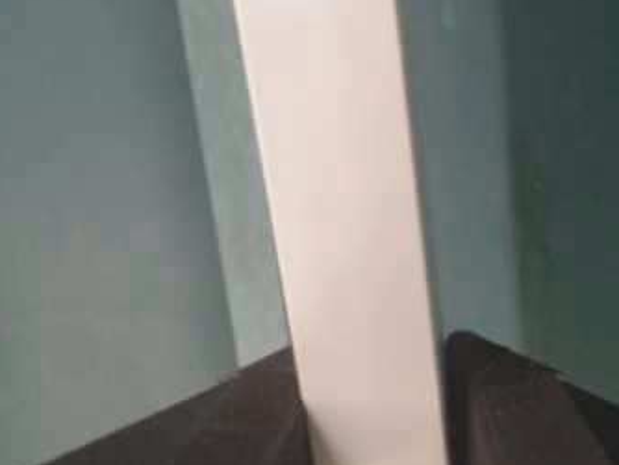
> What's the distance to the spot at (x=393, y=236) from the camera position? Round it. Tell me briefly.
I'd estimate 12 centimeters.
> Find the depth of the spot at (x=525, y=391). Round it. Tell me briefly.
Depth: 12 centimeters.
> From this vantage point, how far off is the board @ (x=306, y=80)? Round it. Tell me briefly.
Somewhere near 12 centimeters.
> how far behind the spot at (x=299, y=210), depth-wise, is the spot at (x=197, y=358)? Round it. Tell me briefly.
Something like 14 centimeters.
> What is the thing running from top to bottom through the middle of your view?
It is a long, pale, straight-edged strip, though exactly what it is isn't clear.
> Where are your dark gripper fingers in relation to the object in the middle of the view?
On either side of it
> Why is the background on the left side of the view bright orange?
It's grey-green, not orange
